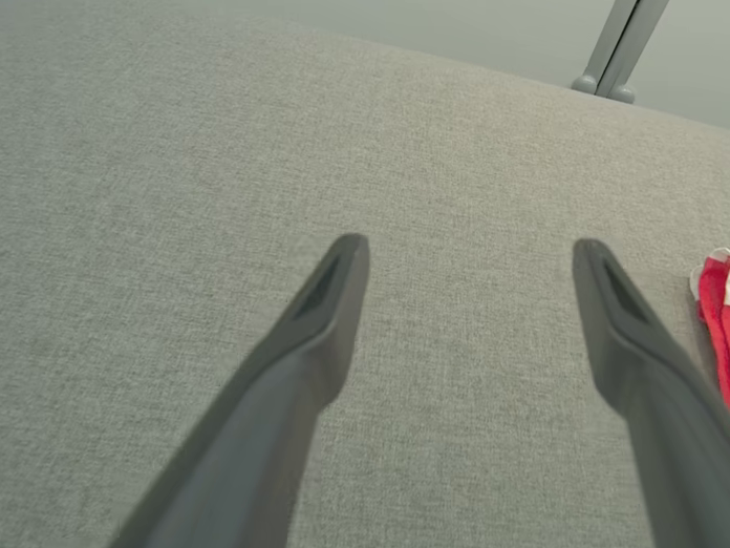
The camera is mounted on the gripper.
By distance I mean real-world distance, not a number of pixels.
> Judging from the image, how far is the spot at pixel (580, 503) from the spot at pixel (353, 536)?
0.089 meters
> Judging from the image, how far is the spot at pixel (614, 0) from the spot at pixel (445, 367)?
0.698 meters
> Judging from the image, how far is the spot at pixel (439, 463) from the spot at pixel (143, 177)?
0.204 meters
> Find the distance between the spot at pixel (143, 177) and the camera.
0.280 meters
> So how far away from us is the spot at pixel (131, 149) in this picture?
0.294 meters
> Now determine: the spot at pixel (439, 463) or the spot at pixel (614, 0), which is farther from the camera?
The spot at pixel (614, 0)
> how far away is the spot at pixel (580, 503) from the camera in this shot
0.199 meters
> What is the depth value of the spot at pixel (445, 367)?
0.227 meters
